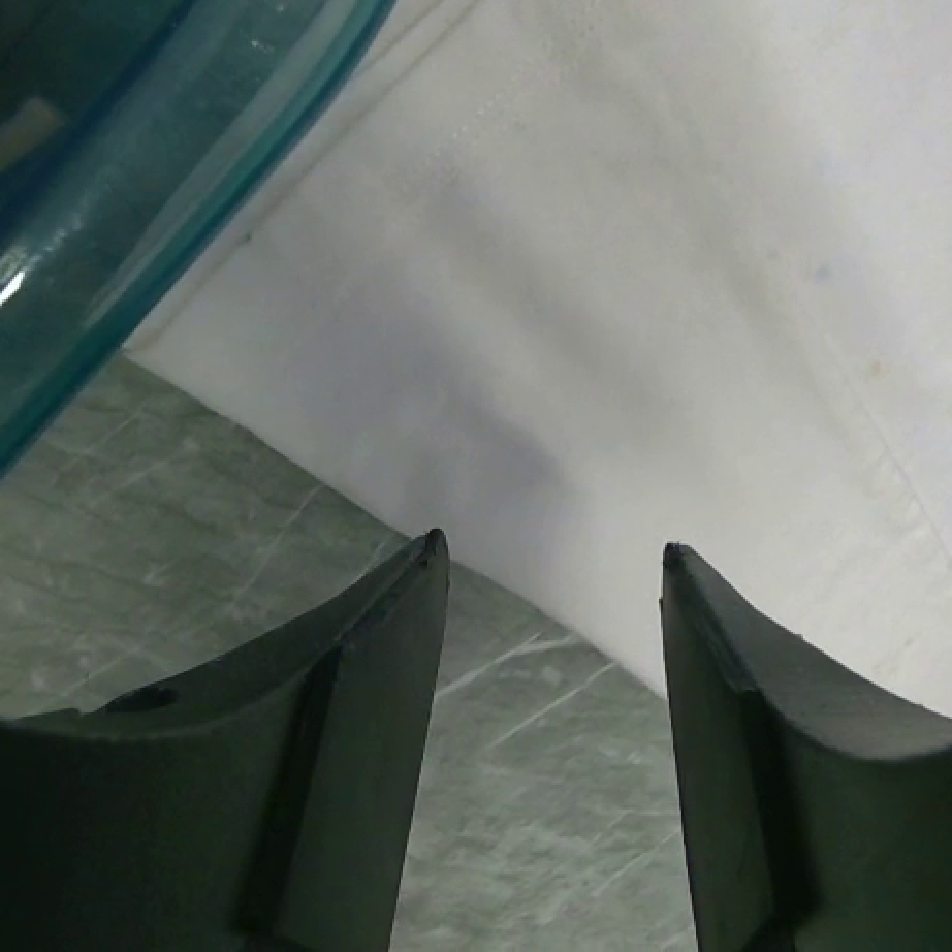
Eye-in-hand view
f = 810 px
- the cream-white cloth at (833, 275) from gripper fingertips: 124 millimeters
